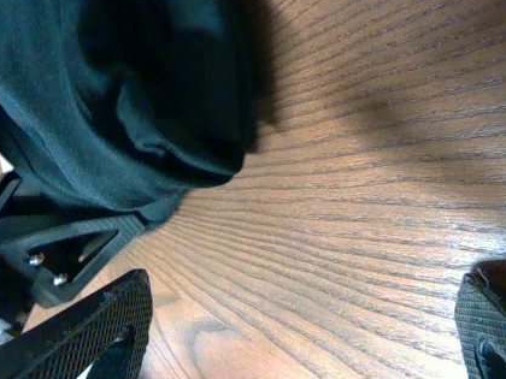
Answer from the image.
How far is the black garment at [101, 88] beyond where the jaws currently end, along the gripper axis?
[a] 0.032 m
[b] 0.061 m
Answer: b
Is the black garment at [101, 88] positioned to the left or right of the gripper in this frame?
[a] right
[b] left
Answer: b
